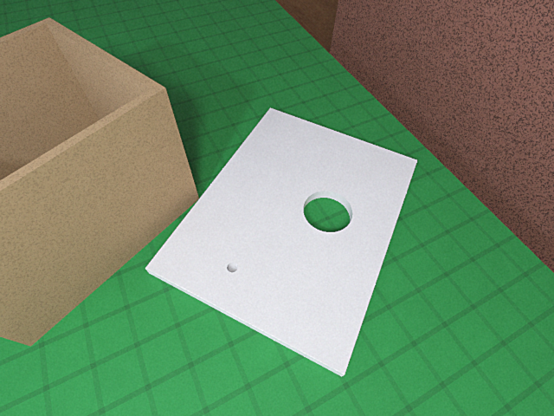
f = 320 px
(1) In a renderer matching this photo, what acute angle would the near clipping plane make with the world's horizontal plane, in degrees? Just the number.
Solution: 33
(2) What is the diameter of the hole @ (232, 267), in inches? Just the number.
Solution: 0.3
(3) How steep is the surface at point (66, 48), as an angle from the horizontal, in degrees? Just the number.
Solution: 90
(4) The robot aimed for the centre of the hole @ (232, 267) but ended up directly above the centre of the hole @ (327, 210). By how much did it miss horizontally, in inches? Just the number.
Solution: 3.8
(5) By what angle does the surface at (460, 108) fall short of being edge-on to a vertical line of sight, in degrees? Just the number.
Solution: 0
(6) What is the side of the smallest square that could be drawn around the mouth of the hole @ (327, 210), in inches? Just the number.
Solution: 1.7
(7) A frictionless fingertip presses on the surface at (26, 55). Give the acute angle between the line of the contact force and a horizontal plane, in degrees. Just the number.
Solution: 0
